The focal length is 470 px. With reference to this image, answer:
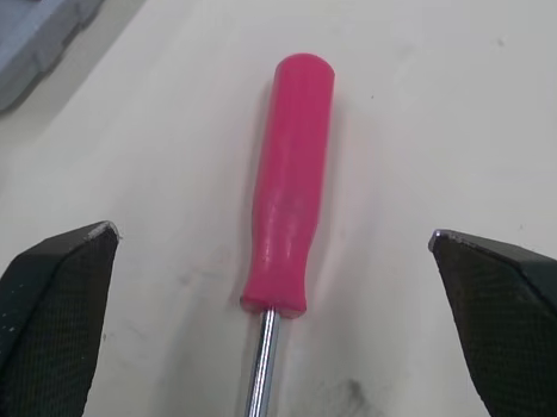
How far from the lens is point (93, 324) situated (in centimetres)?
8.4

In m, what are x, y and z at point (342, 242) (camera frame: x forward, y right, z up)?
(0.151, 0.020, -0.011)

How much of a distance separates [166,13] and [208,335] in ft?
0.410

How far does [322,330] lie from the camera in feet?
0.456

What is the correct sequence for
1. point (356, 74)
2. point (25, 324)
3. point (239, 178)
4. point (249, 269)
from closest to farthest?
point (25, 324)
point (249, 269)
point (239, 178)
point (356, 74)

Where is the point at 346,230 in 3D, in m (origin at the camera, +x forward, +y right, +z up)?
(0.153, 0.022, -0.007)

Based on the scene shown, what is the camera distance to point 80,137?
153mm

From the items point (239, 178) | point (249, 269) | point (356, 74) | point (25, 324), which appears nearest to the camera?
point (25, 324)

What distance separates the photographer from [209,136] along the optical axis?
16.1 cm

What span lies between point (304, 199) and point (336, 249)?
0.074 ft

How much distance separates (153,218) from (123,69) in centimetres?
6.1

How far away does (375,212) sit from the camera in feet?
0.513

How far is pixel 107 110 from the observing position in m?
0.159

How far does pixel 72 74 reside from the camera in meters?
0.162

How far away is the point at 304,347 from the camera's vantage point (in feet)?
0.448

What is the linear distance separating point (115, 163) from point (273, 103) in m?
0.056

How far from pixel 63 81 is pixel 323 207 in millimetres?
102

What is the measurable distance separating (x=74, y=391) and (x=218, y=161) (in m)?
0.096

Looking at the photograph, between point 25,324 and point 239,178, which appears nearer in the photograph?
point 25,324

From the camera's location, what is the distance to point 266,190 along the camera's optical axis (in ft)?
0.457

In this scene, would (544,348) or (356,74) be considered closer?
(544,348)

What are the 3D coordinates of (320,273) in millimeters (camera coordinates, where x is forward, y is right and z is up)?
(146, 13, -20)

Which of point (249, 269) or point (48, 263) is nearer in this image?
point (48, 263)
